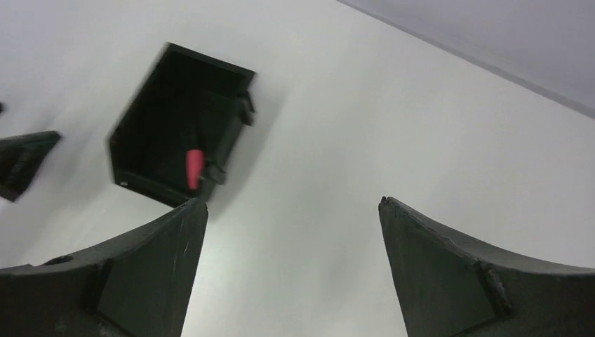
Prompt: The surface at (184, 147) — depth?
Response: 396 millimetres

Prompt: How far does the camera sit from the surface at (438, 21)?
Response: 443 millimetres

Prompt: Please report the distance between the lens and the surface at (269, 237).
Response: 377 millimetres

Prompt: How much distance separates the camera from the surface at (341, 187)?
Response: 397 millimetres

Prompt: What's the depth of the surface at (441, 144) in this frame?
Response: 414 millimetres

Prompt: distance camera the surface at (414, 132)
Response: 419 millimetres

